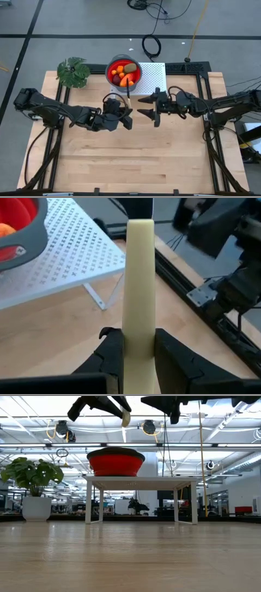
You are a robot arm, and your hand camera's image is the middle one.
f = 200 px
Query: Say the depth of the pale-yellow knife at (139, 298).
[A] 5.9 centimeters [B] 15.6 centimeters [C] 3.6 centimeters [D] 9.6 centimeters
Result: D
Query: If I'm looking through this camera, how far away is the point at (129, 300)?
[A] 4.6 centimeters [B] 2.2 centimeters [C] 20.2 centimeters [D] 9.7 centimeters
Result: D
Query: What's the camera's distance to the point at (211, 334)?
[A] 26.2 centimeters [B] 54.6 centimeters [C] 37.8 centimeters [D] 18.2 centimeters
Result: B
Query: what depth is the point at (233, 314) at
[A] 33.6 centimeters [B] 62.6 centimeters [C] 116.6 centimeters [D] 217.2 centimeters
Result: B
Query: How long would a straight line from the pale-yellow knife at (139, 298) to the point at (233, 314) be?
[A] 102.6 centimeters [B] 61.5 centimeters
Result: B
